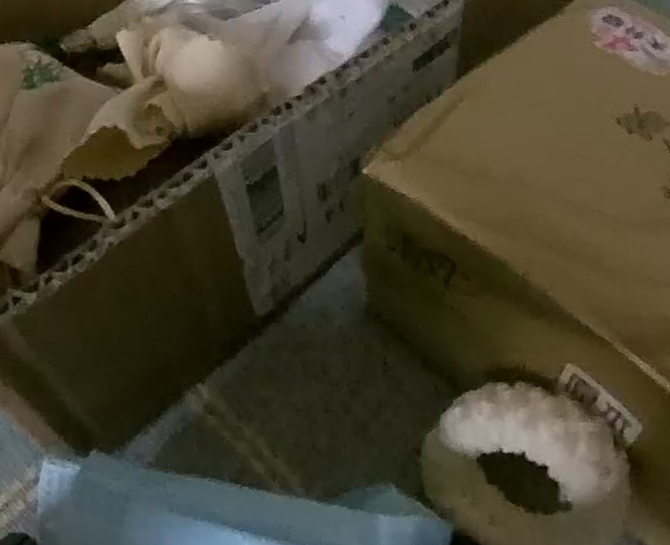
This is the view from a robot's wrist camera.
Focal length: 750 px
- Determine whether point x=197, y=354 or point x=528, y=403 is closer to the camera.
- Point x=528, y=403 is nearer.
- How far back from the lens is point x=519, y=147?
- Maybe 14.2 centimeters.
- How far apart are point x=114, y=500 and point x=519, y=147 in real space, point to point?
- Straight line: 10.1 centimeters.
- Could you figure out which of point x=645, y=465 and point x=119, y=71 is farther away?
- Point x=119, y=71.
